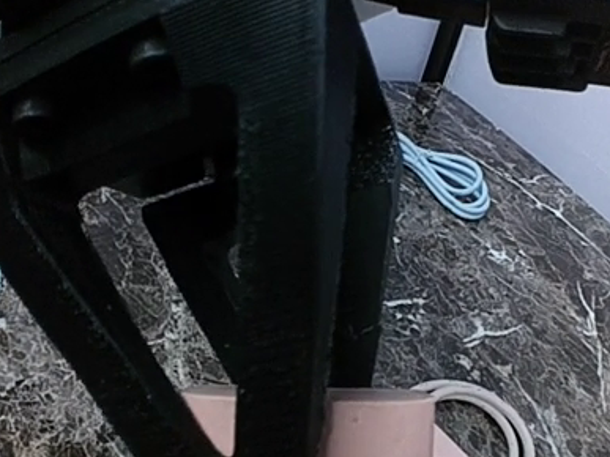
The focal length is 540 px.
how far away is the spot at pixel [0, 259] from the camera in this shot It's about 6.9 cm away.
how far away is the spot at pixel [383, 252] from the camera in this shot It's about 11.9 cm away.
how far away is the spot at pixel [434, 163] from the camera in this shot It's about 59.5 cm away.
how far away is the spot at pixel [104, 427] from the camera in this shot It's about 28.9 cm away.
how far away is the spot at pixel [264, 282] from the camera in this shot It's about 6.2 cm away.
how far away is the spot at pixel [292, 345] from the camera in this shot It's about 6.3 cm away.
